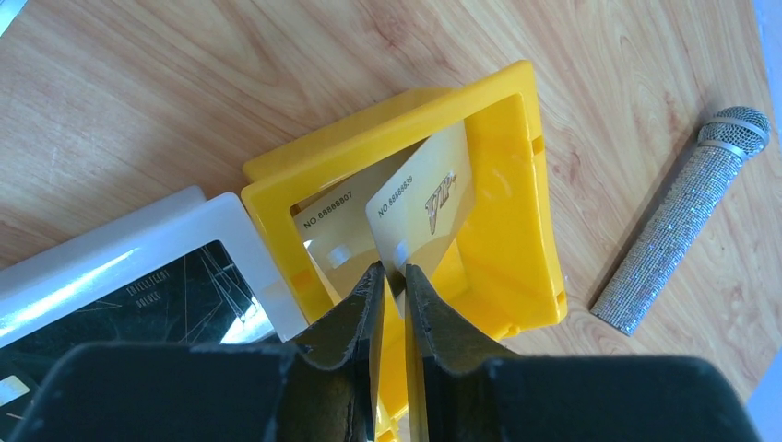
lateral offset of the tan card near column 419, row 207 from the gripper fingers? -> About 0.9 centimeters right.
From the fingertips, how far forward (along the gripper axis) is the tan card near column 419, row 207? -> 2.2 centimeters or so.
